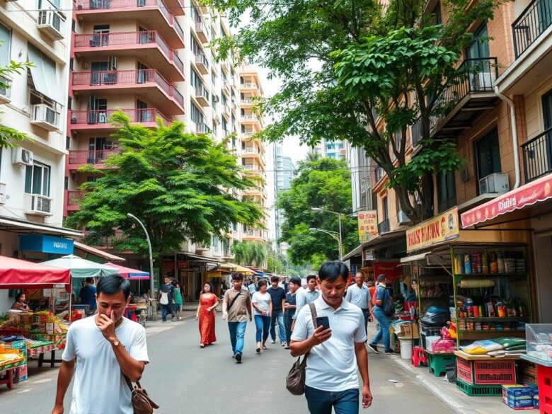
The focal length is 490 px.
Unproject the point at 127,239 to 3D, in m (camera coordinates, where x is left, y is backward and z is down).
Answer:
(7.82, -25.51, 1.71)

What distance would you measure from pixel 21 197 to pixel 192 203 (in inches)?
317

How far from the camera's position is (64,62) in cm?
2021

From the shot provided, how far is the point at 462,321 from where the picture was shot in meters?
9.01

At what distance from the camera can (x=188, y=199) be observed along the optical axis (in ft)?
76.8

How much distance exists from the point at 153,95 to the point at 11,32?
16.3 metres

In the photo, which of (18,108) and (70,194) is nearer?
(18,108)

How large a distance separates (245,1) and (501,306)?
10667 millimetres

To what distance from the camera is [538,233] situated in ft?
33.6

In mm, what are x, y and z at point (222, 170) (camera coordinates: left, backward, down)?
(2882, -26445, -1938)

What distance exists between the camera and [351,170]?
35.8 meters

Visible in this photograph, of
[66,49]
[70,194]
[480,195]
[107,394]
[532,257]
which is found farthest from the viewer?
[70,194]

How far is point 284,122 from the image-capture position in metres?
14.9

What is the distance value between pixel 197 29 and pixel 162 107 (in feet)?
35.4

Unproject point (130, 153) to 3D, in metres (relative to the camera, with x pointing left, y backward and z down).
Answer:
(7.34, -24.55, -2.68)

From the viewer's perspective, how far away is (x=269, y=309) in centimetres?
1186

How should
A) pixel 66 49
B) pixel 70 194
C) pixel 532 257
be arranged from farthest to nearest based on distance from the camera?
1. pixel 70 194
2. pixel 66 49
3. pixel 532 257

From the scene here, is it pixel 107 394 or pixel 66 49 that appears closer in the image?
pixel 107 394

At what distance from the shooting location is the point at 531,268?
999cm

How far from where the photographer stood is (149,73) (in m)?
32.2

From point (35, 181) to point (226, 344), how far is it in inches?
410

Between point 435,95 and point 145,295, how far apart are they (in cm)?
1727
